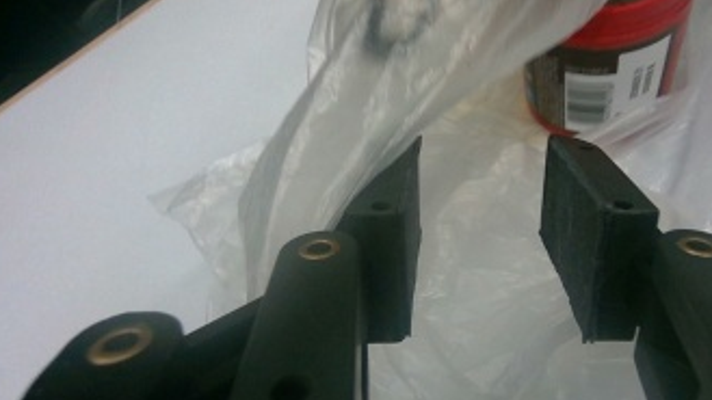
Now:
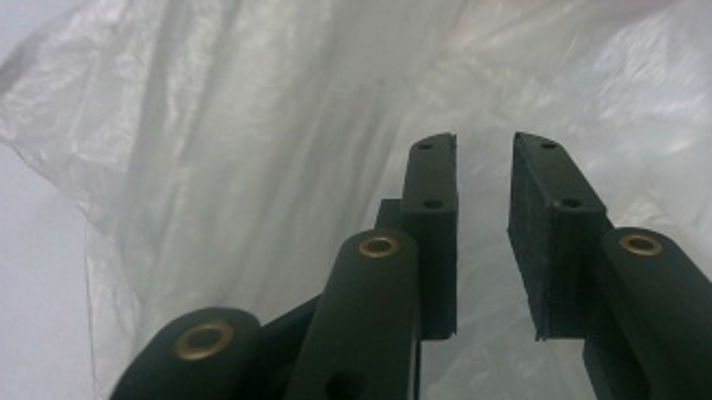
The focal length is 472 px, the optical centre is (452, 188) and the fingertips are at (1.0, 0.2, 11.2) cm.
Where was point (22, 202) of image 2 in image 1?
[169, 272]
